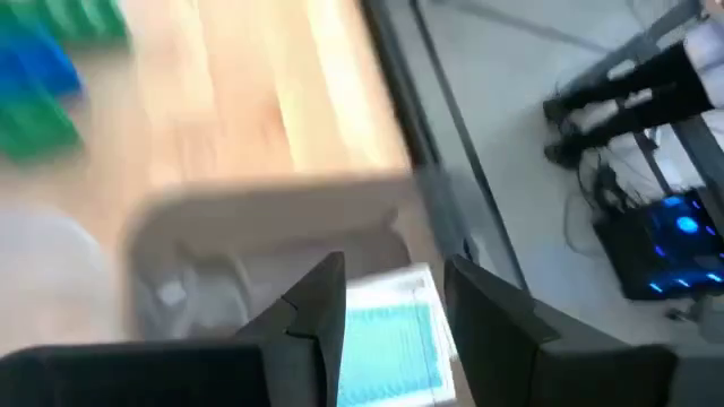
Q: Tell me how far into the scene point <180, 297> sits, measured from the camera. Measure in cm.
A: Around 20.3 cm
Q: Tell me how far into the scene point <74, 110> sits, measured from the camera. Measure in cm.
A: Around 21.1 cm
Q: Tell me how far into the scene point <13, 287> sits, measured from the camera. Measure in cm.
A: Around 17.1 cm
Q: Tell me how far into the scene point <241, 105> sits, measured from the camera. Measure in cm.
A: Around 26.5 cm
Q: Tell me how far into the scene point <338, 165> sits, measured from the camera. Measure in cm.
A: Around 28.7 cm
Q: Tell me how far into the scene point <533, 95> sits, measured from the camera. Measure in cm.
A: Around 222.3 cm
